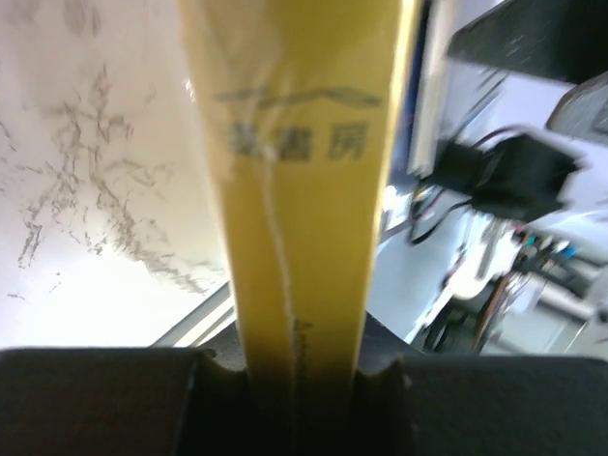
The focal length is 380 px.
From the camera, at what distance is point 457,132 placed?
21.25 inches

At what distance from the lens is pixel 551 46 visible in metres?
0.197

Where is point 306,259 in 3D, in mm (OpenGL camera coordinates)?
(0, -5, -60)

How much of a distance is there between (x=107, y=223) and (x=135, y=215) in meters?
0.014

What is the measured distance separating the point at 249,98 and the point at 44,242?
0.481ft

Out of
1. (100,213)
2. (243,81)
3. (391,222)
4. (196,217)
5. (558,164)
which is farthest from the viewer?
(391,222)

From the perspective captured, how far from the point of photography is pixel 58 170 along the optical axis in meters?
0.149

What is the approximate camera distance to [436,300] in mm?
114

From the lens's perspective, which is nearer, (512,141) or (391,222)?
(512,141)

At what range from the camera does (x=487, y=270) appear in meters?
1.430

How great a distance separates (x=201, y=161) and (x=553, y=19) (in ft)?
0.642

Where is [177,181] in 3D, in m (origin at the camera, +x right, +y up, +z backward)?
(-0.065, 0.024, -0.196)

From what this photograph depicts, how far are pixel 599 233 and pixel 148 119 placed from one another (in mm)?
407

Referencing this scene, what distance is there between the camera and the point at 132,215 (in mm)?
183

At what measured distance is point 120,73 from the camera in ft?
0.504

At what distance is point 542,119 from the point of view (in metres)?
0.653

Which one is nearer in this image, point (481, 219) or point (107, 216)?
point (107, 216)

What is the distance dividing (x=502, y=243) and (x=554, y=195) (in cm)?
113.0

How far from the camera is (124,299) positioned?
19.8 cm

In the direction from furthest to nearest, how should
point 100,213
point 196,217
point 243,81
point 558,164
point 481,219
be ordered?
point 481,219
point 558,164
point 196,217
point 100,213
point 243,81

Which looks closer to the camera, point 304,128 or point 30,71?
point 304,128

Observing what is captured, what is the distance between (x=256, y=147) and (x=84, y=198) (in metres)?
0.139

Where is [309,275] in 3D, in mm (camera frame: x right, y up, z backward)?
(1, -8, -62)
